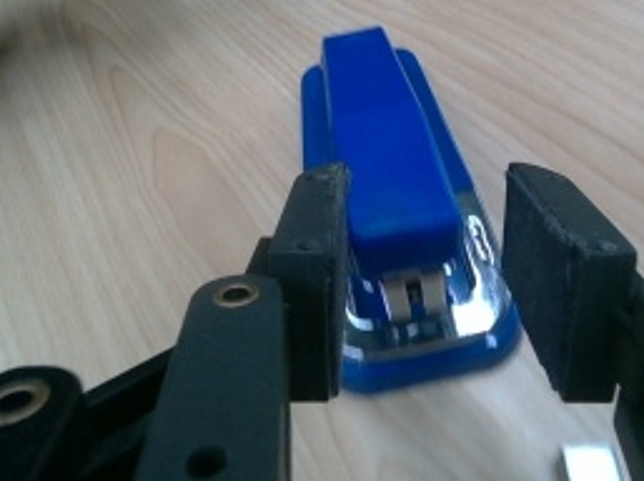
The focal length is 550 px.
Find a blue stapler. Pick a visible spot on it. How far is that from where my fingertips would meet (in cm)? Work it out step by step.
Where the fingertips would meet: at (427, 211), depth ~ 11.2 cm
Blue stapler: at (432, 319), depth ~ 14.3 cm
Ahead = object depth - fingertip depth = 14.3 - 11.2 = 3.1 cm
Right of the fingertips ~ 0.4 cm
Down from the fingertips ~ 3.0 cm
Straight-line distance = sqrt(ahead**2 + right**2 + down**2) = sqrt(3.1**2 + 0.4**2 + 3.0**2) = 4.3 cm
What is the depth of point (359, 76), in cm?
15.9
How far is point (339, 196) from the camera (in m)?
0.09
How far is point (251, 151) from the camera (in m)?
0.21
